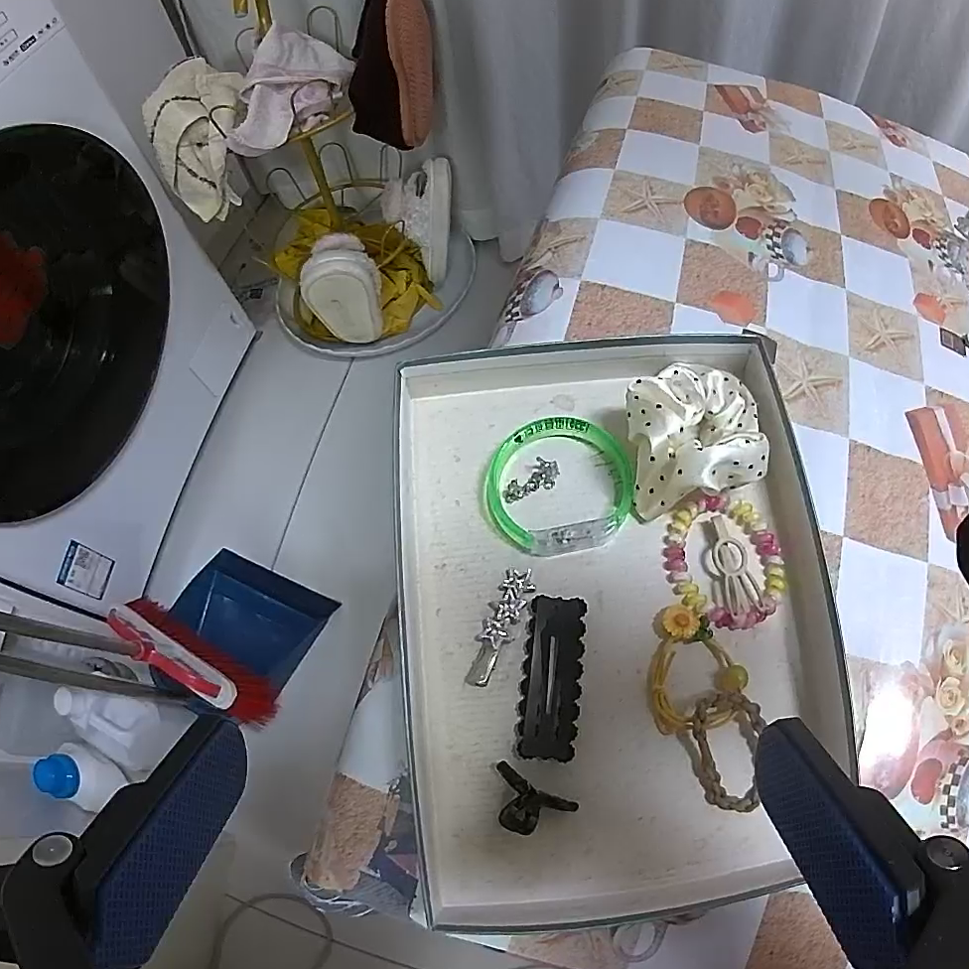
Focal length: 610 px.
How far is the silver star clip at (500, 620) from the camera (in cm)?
30.7
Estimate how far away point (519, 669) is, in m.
0.30
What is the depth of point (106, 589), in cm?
80.5
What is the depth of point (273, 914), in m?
0.76
